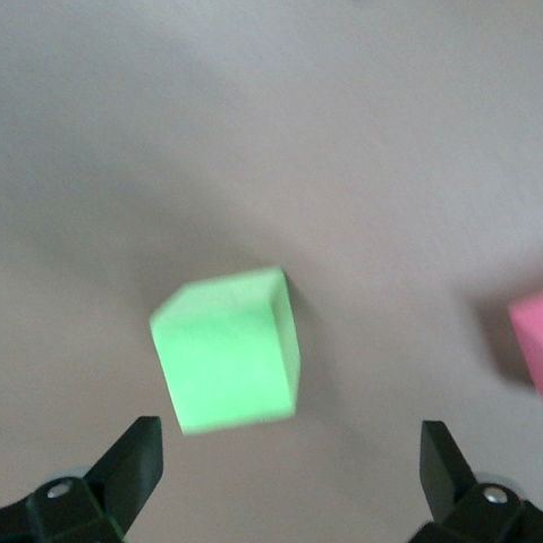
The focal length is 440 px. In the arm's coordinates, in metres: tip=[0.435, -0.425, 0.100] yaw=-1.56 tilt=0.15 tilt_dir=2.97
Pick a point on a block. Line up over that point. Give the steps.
Block: at (223, 333)
Going straight down, the gripper lands at: (307, 335)
Offset right in the picture ~ -0.034 m
Offset up in the picture ~ 0.027 m
Picture right, in the arm's axes = (cos(yaw), sin(yaw)) = (cos(-1.56), sin(-1.56)) = (0.011, -1.000)
Picture up, in the arm's axes = (-sin(yaw), cos(yaw)) = (1.000, 0.011)
Move = offset right * picture right + offset up * picture up = -0.034 * (0.011, -1.000) + 0.027 * (1.000, 0.011) = (0.027, 0.034) m
New position = tip + move = (0.435, -0.425) + (0.027, 0.034) = (0.462, -0.391) m
Distance to move = sqrt(0.027**2 + 0.034**2) = 0.043 m
Lined up before the move (within 0.02 m)? 0.043 >= 0.02, so no
